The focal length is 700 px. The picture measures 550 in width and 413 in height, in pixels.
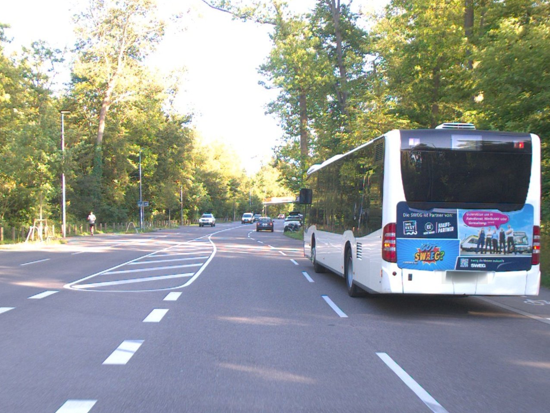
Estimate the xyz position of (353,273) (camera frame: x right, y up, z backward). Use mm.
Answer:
(1576, -1291, -14018)

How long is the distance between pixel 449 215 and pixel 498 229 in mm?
746

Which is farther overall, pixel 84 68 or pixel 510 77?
pixel 84 68

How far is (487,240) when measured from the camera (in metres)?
10.2

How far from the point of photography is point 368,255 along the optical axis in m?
12.5

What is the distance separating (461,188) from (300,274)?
33.4 ft

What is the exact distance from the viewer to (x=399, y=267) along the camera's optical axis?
33.5 feet

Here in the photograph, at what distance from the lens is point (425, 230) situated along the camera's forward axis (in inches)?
401

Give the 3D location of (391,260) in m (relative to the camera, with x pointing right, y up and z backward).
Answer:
(1.77, -0.78, -10.63)

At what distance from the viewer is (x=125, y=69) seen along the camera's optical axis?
257ft

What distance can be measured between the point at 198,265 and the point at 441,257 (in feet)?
45.6

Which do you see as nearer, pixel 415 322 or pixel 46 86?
pixel 415 322

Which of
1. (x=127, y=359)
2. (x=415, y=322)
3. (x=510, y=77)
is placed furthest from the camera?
(x=510, y=77)

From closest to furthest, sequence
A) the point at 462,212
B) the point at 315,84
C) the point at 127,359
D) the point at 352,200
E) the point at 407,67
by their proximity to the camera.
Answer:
the point at 127,359, the point at 462,212, the point at 352,200, the point at 407,67, the point at 315,84

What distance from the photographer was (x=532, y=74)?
17936 mm

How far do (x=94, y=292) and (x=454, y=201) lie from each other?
26.3 ft

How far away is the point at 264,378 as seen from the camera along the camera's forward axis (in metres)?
6.98

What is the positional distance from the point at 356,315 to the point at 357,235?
6.71 ft

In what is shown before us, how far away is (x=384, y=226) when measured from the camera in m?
11.1

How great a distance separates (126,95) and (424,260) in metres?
72.8

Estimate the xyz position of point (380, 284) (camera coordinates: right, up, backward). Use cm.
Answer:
(171, -121, -1138)

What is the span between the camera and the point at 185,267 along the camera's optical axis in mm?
21987

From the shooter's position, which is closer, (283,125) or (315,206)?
(315,206)
